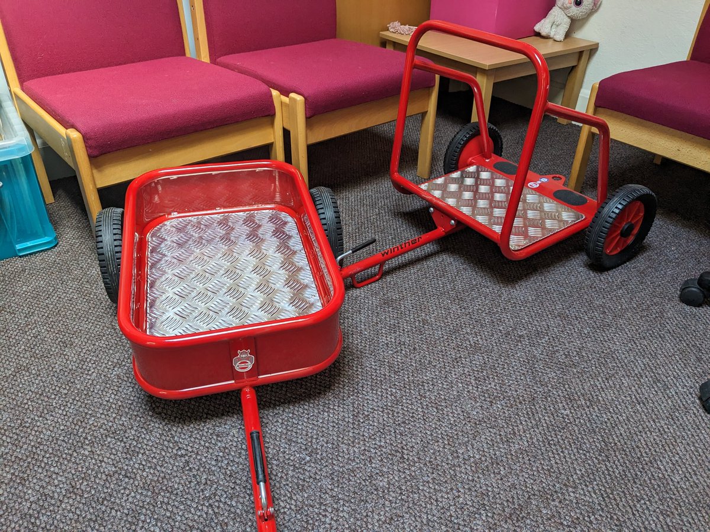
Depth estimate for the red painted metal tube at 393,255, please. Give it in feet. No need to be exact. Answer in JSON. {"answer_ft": 6}
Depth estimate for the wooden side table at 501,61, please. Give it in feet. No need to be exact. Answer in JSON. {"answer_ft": 7}
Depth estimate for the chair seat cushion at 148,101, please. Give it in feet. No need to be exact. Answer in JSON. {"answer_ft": 6}
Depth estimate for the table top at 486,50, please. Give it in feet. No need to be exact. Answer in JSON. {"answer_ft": 8}
